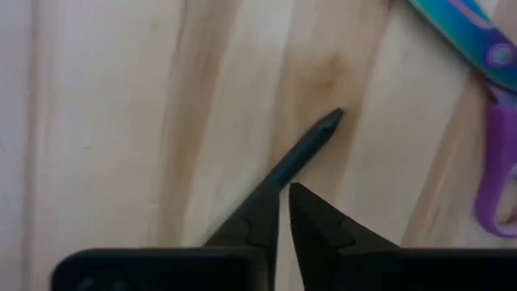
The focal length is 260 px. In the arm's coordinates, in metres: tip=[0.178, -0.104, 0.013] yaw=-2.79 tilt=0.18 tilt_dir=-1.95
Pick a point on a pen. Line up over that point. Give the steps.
Pen: pixel (311, 145)
Where the gripper would land: (277, 180)
Gap right in the image ≈ 0.014 m
Gap up in the image ≈ 0.018 m
Image right, in the arm's axes = (cos(yaw), sin(yaw)) = (cos(-2.79), sin(-2.79)) = (-0.939, -0.344)
Image up, in the arm's axes = (-sin(yaw), cos(yaw)) = (0.344, -0.939)
Move = gap right × image right + gap up × image up = 0.014 × (-0.939, -0.344) + 0.018 × (0.344, -0.939) = (-0.007, -0.022) m
Target = tip + move = (0.178, -0.104) + (-0.007, -0.022) = (0.171, -0.126) m
Distance to move = √((-0.007)² + (-0.022)²) = 0.023 m
Lined up to begin with (within 0.02 m)? 0.023 ≥ 0.02, so no
